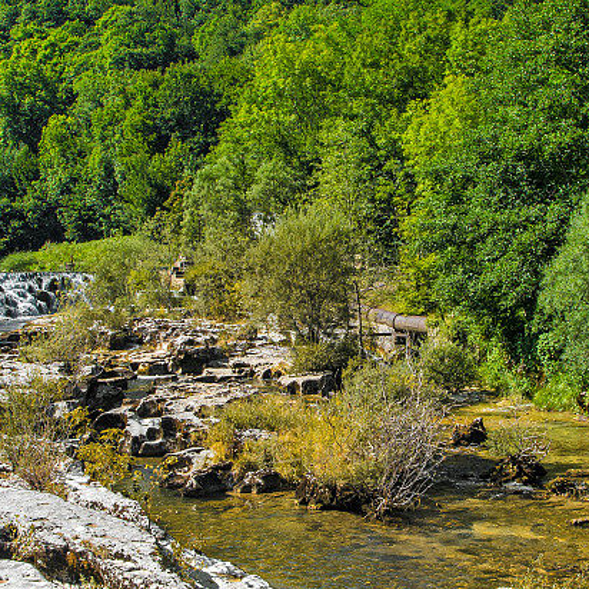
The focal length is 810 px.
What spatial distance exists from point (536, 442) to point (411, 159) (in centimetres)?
2648

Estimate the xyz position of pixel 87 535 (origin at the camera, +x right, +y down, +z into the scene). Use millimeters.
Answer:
(-2230, 2608, 8976)

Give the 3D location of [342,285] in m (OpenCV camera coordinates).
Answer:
(1.69, -0.34, 28.22)

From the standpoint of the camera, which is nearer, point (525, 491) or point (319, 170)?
point (525, 491)

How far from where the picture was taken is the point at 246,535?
13022mm

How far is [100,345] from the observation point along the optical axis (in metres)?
34.3

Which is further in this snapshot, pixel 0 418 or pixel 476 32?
pixel 476 32

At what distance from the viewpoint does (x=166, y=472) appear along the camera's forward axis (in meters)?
16.5

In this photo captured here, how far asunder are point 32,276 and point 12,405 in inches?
1574

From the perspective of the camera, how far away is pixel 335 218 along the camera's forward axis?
29.4 metres

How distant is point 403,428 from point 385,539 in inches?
85.4

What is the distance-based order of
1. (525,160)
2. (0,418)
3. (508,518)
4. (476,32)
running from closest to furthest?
(508,518), (0,418), (525,160), (476,32)

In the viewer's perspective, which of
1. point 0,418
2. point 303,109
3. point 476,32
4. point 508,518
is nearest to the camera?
point 508,518

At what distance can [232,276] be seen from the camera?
42.6 meters

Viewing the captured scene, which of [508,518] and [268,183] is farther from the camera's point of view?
[268,183]

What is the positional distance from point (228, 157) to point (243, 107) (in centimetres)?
1517

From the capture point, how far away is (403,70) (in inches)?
2005

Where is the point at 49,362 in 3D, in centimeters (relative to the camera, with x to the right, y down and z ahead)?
(-741, 205, 2505)

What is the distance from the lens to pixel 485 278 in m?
22.3

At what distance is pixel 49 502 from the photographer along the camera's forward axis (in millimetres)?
10043

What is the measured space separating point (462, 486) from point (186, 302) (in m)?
32.7

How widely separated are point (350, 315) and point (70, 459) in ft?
55.0

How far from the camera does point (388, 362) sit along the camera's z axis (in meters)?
26.9
